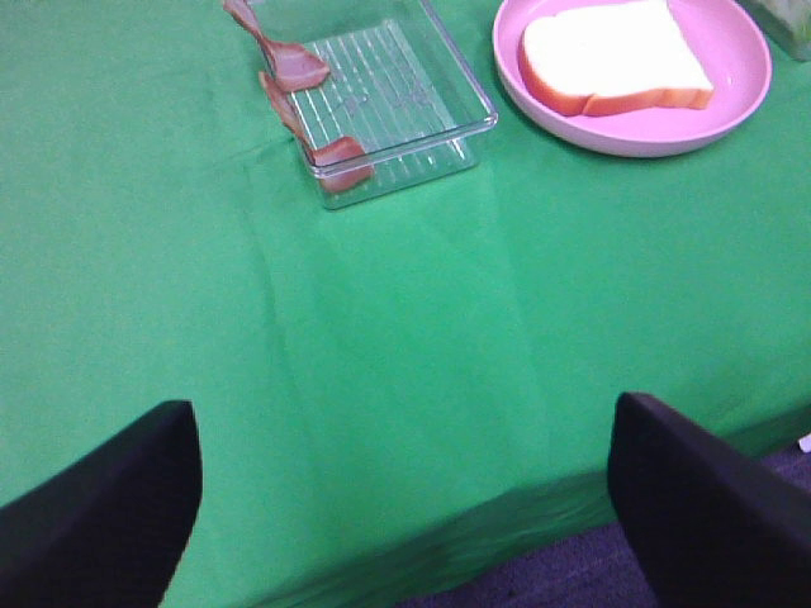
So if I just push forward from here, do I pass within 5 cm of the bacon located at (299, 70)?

no

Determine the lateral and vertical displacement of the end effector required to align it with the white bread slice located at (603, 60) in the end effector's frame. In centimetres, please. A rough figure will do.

right by 16 cm and up by 6 cm

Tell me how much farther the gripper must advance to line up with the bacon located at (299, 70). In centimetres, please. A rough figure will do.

about 43 cm

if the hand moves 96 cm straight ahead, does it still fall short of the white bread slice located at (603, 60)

no

